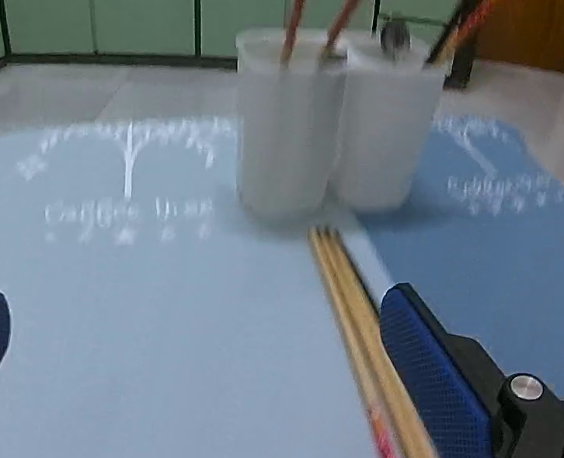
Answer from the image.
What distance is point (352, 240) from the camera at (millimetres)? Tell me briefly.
Maybe 351 mm.
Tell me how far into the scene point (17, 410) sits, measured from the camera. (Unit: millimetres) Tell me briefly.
It's roughly 210 mm from the lens.
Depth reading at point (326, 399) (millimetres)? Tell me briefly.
Depth: 245 mm.
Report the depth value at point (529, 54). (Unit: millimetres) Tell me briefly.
Approximately 2364 mm.
